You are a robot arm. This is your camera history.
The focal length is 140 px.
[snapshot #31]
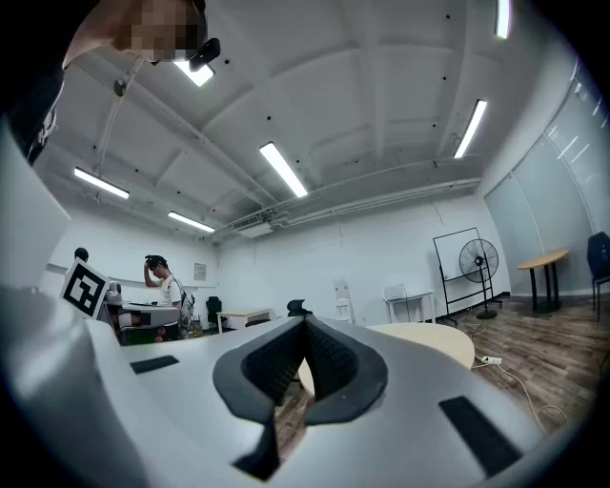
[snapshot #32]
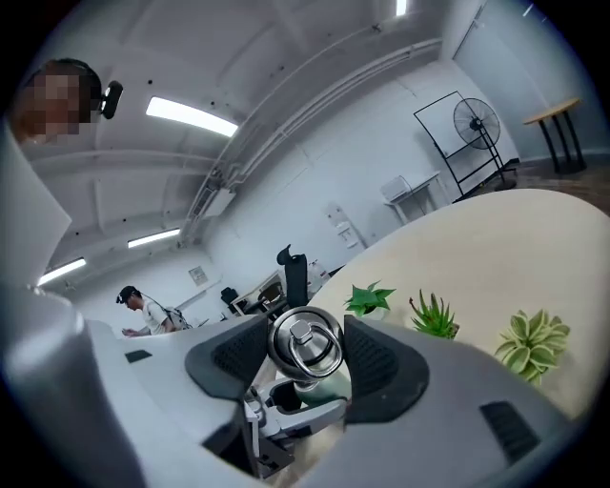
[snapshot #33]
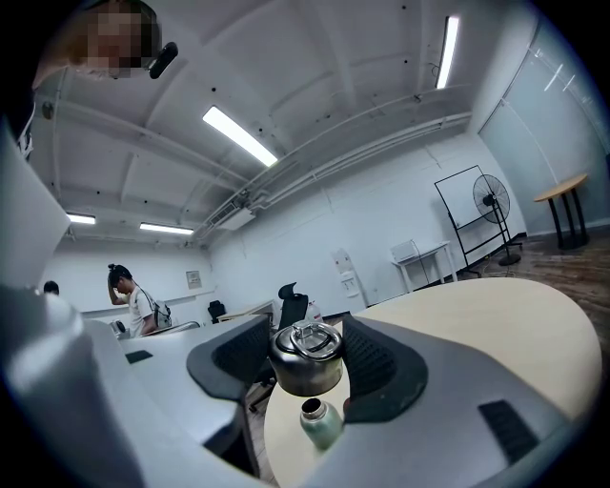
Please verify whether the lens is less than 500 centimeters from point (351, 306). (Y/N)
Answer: Y
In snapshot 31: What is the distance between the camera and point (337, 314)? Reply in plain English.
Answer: Somewhere near 271 centimeters.
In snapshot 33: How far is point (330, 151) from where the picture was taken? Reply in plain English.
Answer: The depth is 278 centimeters.
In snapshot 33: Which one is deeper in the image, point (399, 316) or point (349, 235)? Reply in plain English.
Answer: That would be point (349, 235).
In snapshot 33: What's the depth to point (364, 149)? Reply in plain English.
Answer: The depth is 211 centimeters.
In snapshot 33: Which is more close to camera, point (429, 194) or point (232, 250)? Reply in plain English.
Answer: It looks like point (429, 194) is nearer.
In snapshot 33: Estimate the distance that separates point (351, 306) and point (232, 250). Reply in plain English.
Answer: I get 337 centimeters.
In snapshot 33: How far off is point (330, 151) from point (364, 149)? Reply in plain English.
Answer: Estimated: 92 centimeters.
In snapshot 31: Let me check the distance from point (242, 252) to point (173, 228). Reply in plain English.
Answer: Best guess: 216 centimeters.
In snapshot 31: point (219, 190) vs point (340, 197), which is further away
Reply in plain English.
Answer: Probably point (340, 197).
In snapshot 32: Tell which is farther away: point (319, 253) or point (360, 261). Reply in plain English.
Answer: Point (319, 253) is further.
